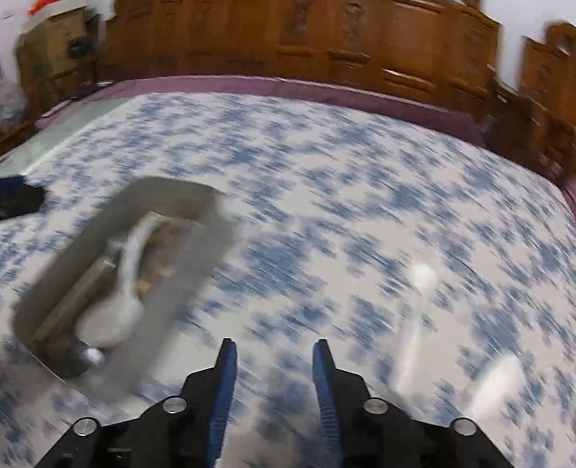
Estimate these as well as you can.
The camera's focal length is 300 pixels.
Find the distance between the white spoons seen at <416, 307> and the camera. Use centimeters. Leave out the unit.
24.5
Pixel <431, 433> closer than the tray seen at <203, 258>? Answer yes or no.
yes
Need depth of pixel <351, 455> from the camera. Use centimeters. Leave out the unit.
5.6
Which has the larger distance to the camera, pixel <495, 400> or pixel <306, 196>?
pixel <306, 196>
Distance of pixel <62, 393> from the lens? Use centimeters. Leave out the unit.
17.2
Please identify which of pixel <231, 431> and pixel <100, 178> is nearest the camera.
pixel <231, 431>
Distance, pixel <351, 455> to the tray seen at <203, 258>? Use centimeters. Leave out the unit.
21.4
